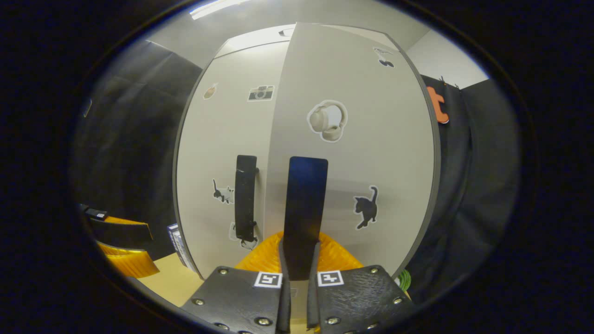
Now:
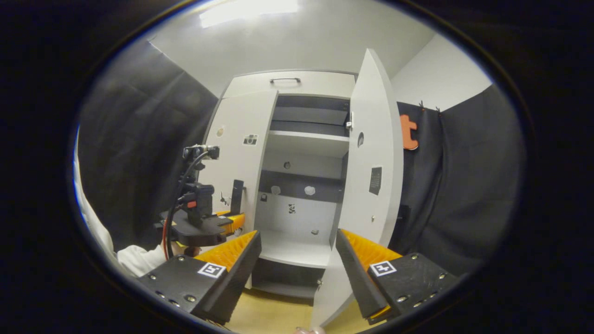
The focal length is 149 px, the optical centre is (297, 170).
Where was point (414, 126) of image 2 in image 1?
[441, 99]
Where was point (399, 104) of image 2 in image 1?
[422, 75]
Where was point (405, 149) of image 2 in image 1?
[438, 122]
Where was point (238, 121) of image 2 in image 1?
[236, 73]
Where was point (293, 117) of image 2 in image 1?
hidden
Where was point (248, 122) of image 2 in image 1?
[251, 71]
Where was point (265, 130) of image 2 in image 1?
[280, 76]
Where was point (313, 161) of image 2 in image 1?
hidden
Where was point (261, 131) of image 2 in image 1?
[274, 78]
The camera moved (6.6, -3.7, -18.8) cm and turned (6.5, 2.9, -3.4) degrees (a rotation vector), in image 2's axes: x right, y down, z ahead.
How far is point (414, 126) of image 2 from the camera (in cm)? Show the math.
In image 1: (441, 99)
Lens distortion: too large to triangulate
Estimated depth ≈ 70.9 cm
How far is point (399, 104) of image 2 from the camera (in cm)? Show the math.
In image 1: (422, 75)
Lens distortion: too large to triangulate
Estimated depth ≈ 76.5 cm
